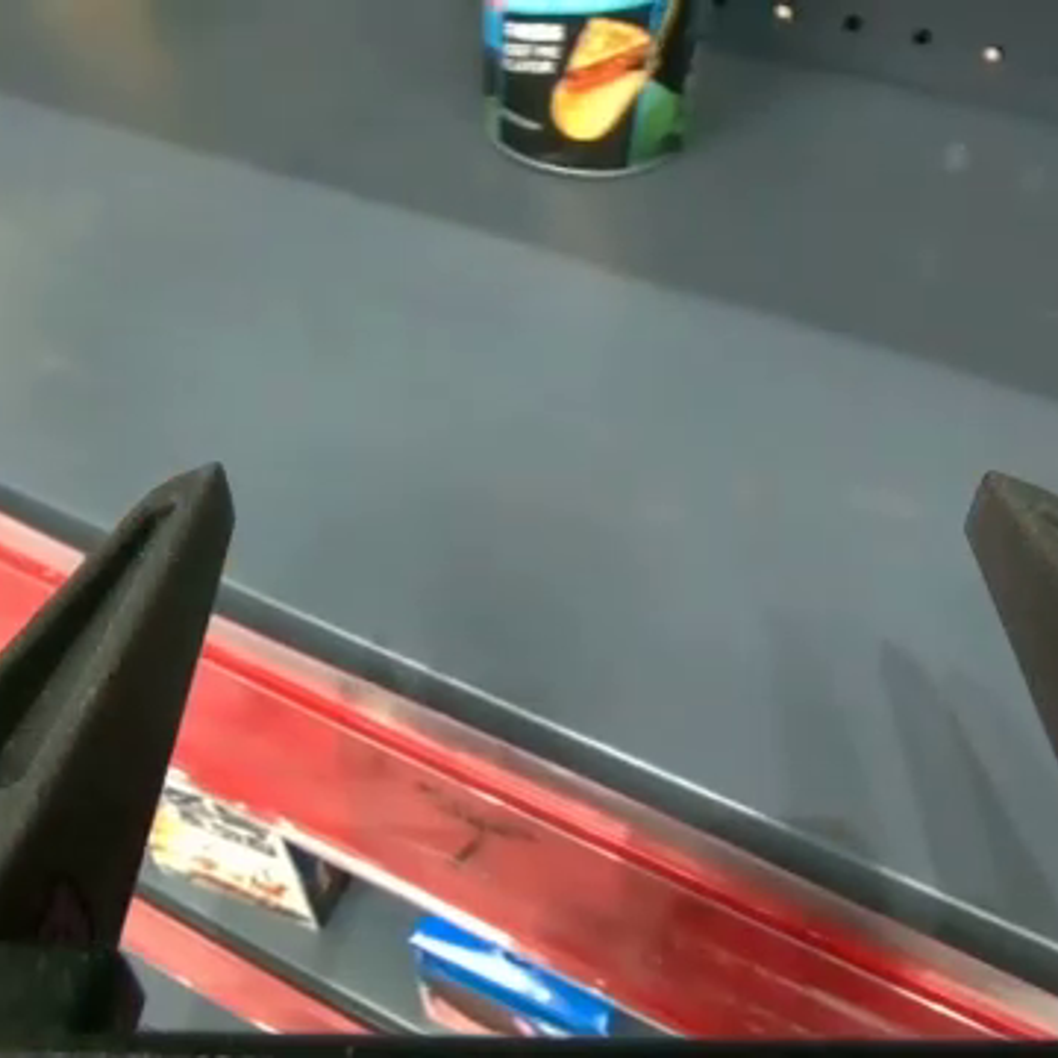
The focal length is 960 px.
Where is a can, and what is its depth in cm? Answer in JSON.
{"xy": [586, 57], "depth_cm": 26.7}
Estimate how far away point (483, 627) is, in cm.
18.7
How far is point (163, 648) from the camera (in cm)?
9.9
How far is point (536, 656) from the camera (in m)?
0.183
